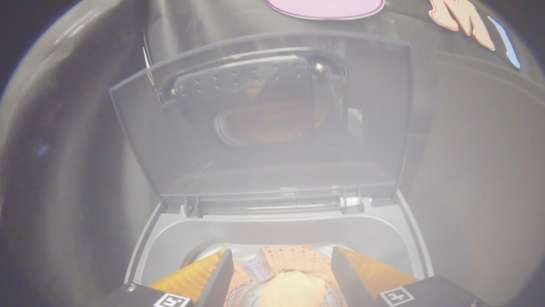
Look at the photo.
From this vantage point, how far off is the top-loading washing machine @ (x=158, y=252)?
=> about 21.8 centimetres
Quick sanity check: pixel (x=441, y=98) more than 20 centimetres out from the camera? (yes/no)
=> yes
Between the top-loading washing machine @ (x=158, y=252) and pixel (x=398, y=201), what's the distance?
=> about 34.5 centimetres
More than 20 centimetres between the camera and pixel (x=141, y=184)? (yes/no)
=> yes
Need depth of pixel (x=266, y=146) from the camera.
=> about 21.5 centimetres
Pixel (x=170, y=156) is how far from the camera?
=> about 23.4 centimetres
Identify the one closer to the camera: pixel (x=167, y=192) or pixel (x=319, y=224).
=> pixel (x=319, y=224)
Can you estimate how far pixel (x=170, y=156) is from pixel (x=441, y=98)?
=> about 58.5 centimetres
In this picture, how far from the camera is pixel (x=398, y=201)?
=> about 20.9 centimetres
